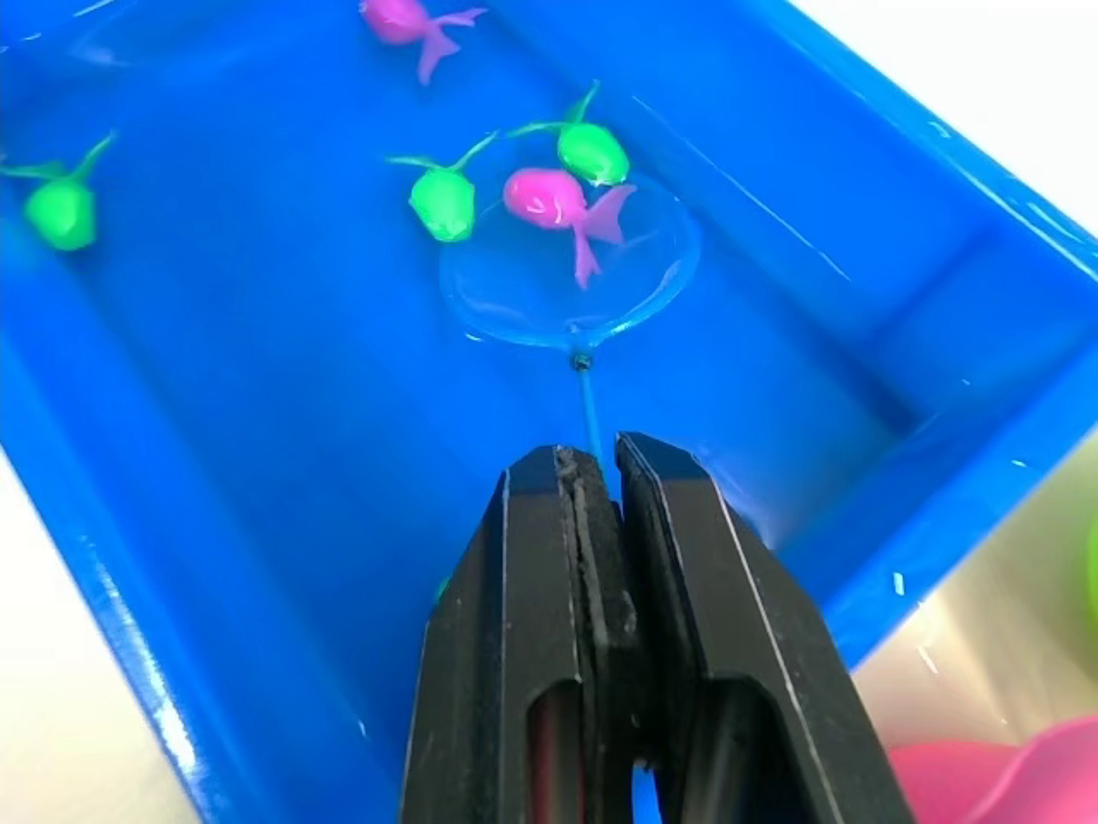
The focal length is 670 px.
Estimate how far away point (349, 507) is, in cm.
17.5
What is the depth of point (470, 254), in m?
0.200
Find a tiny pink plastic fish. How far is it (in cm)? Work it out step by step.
Location: (546, 198)
Edges: (513, 213), (622, 240)
Size in the image = sqrt((622 - 513)**2 + (240 - 213)**2) = 112 px
True size ~ 3.3 cm
Depth = focal length * true size / size in the image = 670 * 3.3 / 112 = 19.7 cm
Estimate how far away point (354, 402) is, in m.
0.186
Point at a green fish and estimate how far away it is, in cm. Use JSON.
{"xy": [59, 210], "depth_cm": 18.9}
